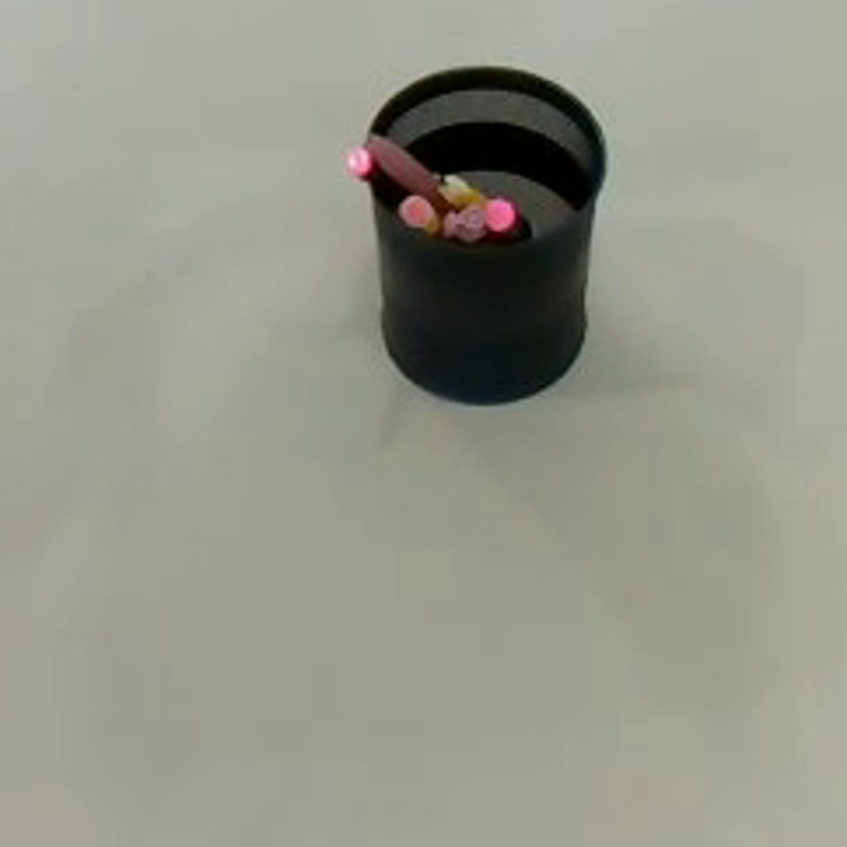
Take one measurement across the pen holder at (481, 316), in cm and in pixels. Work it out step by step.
Real size ≈ 12.5 cm
Edge pixels: (486, 68), (486, 400)
Size in pixels = 400 − 68 = 332 px
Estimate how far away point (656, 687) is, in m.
0.438
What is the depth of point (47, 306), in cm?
52.1
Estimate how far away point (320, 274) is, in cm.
51.6
